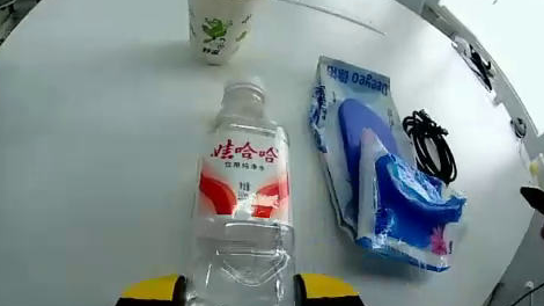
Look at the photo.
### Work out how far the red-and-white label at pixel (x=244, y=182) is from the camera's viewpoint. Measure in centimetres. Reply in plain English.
Along the camera's viewing axis, the red-and-white label at pixel (x=244, y=182) is 11.6 centimetres out.

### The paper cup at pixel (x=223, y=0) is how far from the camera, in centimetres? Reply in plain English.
In camera coordinates, the paper cup at pixel (x=223, y=0) has a depth of 16.2 centimetres.

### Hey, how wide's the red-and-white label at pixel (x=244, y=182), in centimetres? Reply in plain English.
A grasp on the red-and-white label at pixel (x=244, y=182) requires a jaw opening of about 4.4 centimetres.

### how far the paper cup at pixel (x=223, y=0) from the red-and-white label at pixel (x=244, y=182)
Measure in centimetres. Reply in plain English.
Measured point to point, the paper cup at pixel (x=223, y=0) and the red-and-white label at pixel (x=244, y=182) are 14.9 centimetres apart.

